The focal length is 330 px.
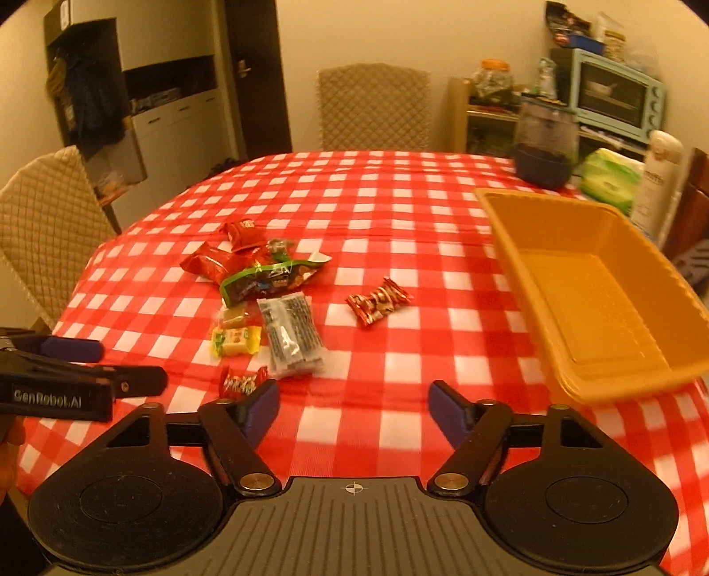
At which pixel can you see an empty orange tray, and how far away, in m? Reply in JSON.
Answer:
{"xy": [589, 293], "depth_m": 0.298}

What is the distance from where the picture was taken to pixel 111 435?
6.2 cm

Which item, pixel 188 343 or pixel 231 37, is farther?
pixel 231 37

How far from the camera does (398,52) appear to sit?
1079 millimetres

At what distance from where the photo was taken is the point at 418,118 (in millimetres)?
1082

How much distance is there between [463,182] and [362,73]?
2.717ft

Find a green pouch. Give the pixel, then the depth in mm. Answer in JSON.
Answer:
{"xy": [270, 278], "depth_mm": 308}

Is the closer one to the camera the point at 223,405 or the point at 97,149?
the point at 223,405

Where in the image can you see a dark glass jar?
(547, 146)

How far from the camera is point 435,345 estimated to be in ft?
0.86

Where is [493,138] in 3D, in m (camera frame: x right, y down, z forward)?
(0.612, -0.737, 1.230)

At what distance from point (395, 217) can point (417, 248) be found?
0.08 m

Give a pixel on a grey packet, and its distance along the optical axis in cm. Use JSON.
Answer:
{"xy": [290, 336], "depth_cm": 25.2}

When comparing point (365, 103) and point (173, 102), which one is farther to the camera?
point (173, 102)

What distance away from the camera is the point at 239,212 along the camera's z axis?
18.79 inches

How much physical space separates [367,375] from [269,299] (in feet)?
0.43

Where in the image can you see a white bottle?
(658, 182)

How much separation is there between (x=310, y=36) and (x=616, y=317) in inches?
59.24

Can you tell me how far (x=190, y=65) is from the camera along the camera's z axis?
6.831 ft

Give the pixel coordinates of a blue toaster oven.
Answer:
[618, 95]

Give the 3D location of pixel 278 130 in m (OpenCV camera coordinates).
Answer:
(-0.730, -1.716, 2.847)

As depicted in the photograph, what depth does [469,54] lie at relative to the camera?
101.8cm

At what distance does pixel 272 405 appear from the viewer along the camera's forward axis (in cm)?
11.7
